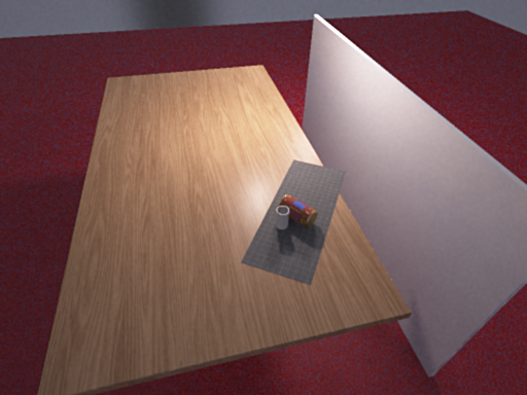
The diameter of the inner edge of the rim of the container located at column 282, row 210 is 3.7 centimetres.
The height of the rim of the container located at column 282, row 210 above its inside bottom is 6.4 centimetres.
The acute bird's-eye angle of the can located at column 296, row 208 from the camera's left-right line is 41 degrees.
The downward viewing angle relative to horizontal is 43 degrees.
